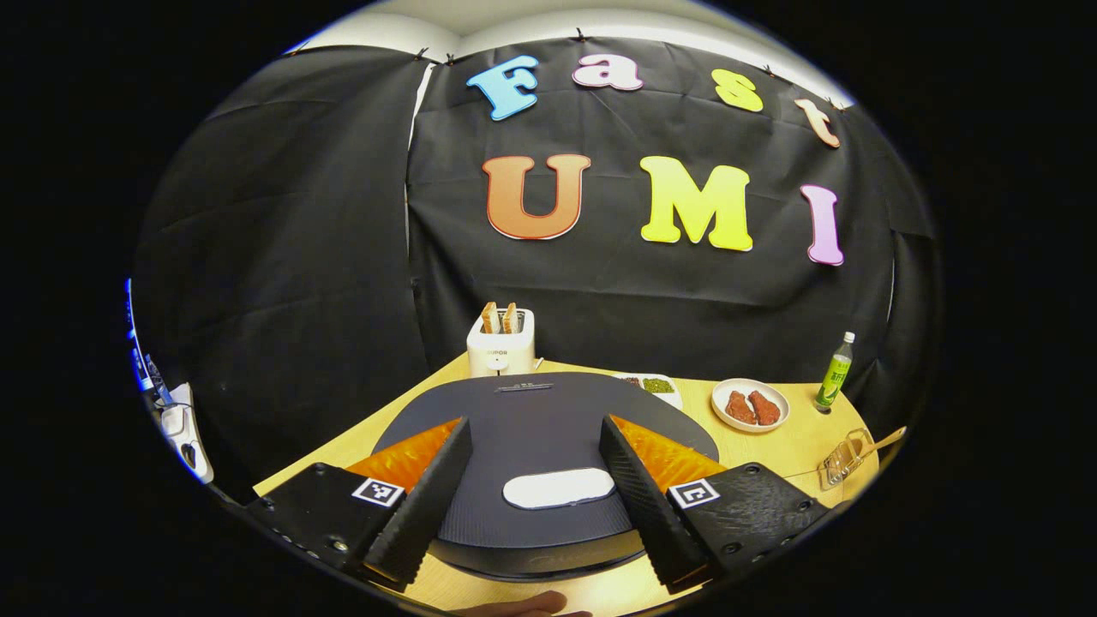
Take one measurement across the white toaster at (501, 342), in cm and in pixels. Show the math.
Physical size ≈ 12.8 cm
Opposite edges: (467, 345), (533, 340)
Size in pixels = √((533 − 467)² + (345 − 340)²) = 66 px
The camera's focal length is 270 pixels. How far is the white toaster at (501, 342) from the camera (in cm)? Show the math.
Distance = focal length × physical size ÷ size in pixels = 270 × 12.8 ÷ 66 = 52.4 cm
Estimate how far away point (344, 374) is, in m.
0.73
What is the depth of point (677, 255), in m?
0.71
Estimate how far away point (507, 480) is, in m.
0.11
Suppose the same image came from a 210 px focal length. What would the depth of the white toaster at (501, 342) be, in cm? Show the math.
Distance = focal length × physical size ÷ size in pixels = 210 × 12.8 ÷ 66 = 40.7 cm
